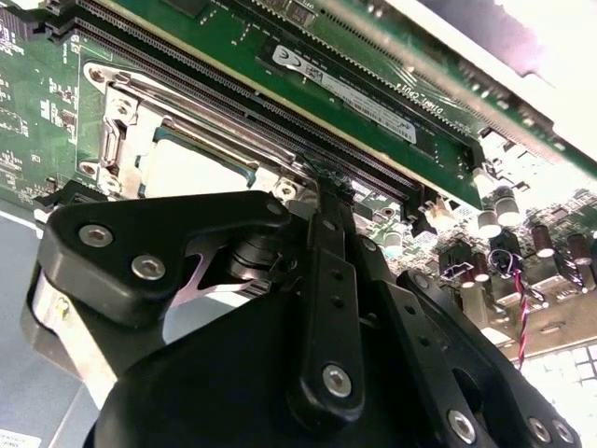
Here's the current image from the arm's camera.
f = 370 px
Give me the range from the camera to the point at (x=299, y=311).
80 millimetres.
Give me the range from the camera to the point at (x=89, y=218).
76 millimetres.
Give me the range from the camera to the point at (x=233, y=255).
108 millimetres.
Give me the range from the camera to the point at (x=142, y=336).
70 millimetres.
